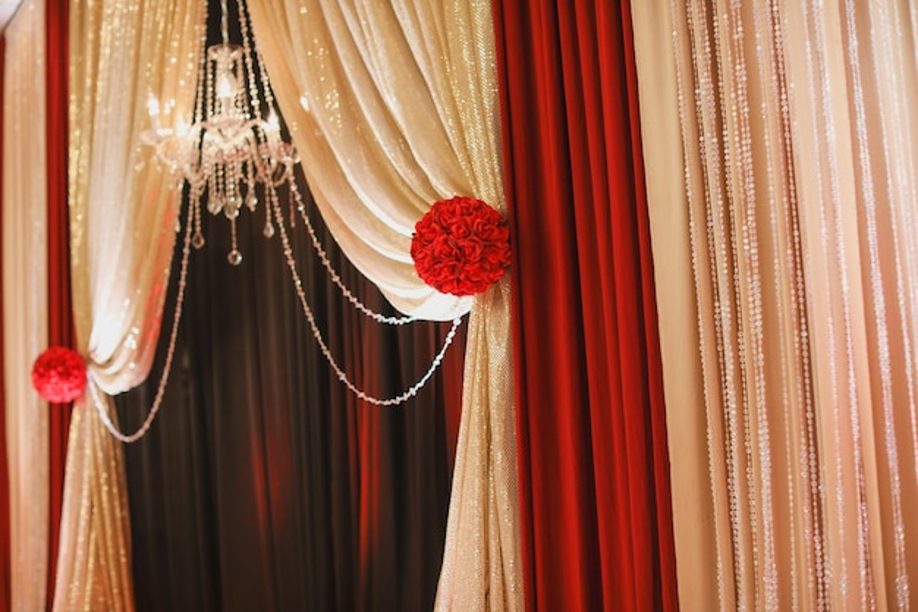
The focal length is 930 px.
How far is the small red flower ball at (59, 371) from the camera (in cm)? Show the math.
Edge pixels: (59, 345), (59, 404)
Actual span ~ 27.2 cm
Span in pixels = 404 - 345 = 59 px
Distance from the camera = focal length * actual span / span in pixels = 930 * 27.2 / 59 = 428.7 cm
